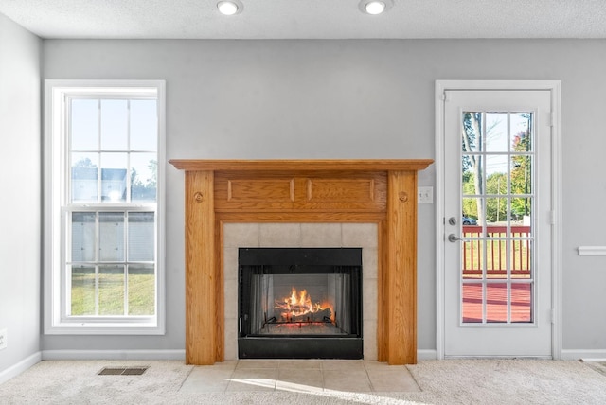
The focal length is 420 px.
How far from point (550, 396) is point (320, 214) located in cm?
183

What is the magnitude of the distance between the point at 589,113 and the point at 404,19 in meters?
1.62

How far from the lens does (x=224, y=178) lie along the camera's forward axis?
309cm

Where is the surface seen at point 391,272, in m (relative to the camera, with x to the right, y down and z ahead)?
(0.64, 0.50, 3.05)

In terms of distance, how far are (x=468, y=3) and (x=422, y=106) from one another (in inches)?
30.5

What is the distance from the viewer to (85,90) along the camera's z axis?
3232mm

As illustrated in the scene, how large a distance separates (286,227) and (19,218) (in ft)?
6.13

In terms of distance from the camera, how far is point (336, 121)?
322cm

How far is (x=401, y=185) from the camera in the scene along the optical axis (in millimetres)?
3045

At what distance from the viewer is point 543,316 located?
319cm

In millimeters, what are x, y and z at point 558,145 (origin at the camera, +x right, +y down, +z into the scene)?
(1928, -433, 3193)

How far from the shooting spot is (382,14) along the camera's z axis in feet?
9.23

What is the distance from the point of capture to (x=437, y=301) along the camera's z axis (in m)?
3.19

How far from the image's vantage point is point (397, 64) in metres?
3.22

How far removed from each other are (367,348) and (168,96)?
2412 mm

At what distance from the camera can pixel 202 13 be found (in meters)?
2.80

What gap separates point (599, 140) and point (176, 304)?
3.44m

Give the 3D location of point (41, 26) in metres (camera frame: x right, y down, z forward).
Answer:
(-1.85, -1.24, 2.99)
